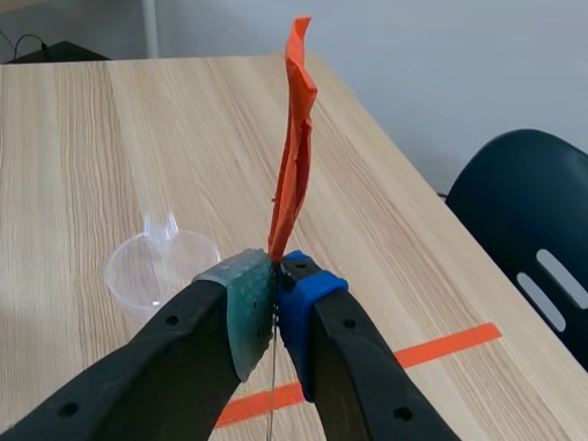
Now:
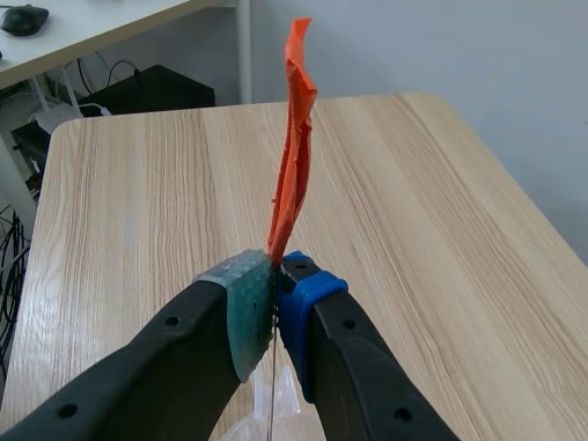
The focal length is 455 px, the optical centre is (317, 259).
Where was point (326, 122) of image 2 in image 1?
[219, 74]
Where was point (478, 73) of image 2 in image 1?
[355, 44]
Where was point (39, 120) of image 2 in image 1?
out of view
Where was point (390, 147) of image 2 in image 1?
[272, 94]
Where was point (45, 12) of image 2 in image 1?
out of view
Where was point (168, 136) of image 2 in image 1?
[76, 82]
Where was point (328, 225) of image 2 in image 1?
[216, 147]
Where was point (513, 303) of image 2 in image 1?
[361, 197]
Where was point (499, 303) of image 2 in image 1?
[350, 197]
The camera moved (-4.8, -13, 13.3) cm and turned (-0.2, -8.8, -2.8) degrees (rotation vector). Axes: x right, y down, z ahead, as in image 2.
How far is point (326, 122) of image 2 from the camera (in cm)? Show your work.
Same point in image 1: (219, 74)
Lens distortion: small
Without the rotation = (219, 74) rotated by (0.2, 8.8, 2.8) degrees = (299, 73)
Parallax in y = 73 - 122 = -49 px
Pixels from centre = 73 - 259 = -186 px
Depth = (focal length * move down - pixels from centre * move ahead) / parallax = (455 * (-13) - (-186) * 13.3) / (-49) = (-5915 - (-2473.8)) / (-49) = -3441.2 / (-49) = 70.2 cm
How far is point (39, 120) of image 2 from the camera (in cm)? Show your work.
Same point in image 1: out of view, so can't triangulate
Depth by eye: about 113.0 cm
